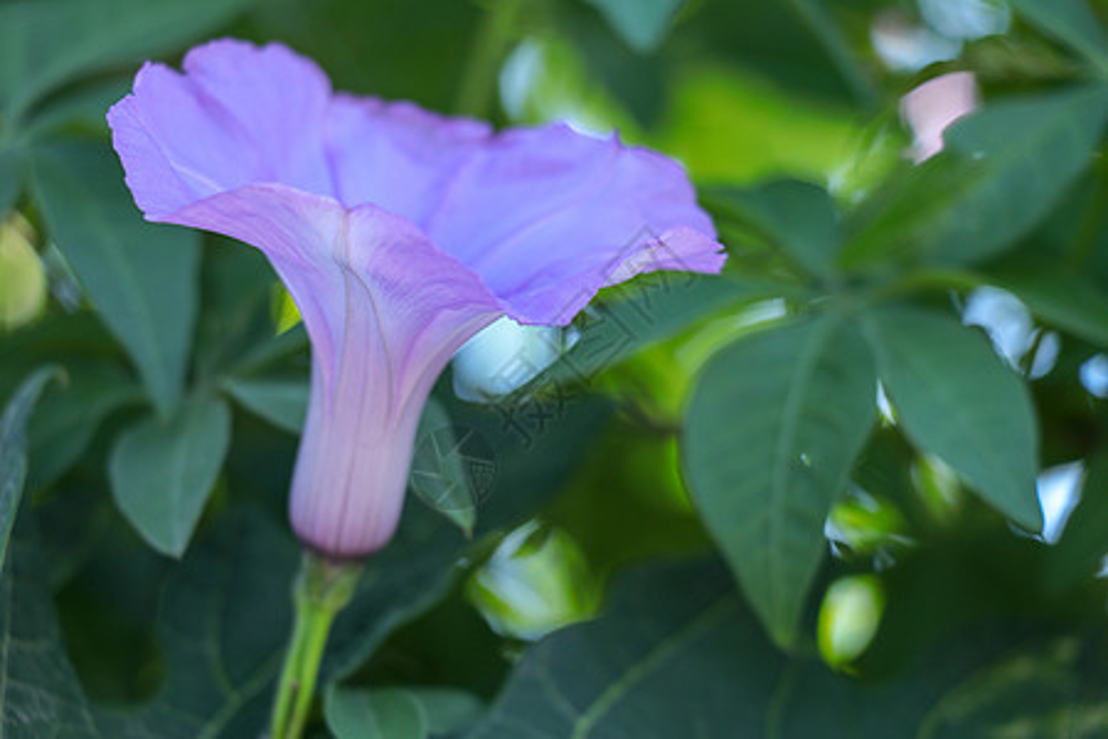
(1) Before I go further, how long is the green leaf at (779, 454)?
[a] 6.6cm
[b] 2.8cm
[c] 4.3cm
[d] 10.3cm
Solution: [c]
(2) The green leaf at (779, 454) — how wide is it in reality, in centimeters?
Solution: 2.3cm
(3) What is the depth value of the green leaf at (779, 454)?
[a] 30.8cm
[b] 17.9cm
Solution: [a]
